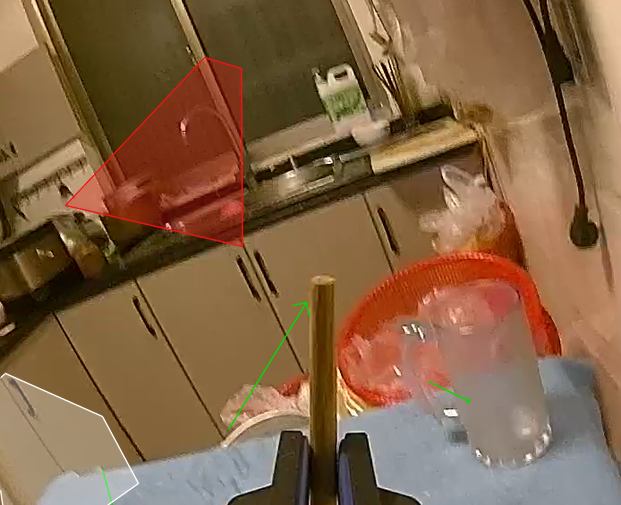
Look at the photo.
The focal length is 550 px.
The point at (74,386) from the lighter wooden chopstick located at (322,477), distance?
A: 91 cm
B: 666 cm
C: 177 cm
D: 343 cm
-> C
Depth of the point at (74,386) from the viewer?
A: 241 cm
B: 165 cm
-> B
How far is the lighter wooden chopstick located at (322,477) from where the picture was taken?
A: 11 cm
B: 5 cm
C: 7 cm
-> A
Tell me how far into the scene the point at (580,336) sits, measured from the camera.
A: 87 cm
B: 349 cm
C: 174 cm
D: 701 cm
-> A
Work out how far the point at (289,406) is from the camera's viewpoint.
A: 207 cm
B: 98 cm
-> B
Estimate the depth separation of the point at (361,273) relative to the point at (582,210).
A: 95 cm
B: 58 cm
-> A
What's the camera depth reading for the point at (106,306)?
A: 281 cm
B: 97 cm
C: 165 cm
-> C
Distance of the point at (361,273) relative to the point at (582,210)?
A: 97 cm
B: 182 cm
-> A
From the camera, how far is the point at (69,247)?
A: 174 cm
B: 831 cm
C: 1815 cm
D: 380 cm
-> A
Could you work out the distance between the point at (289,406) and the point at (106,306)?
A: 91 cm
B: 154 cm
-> A
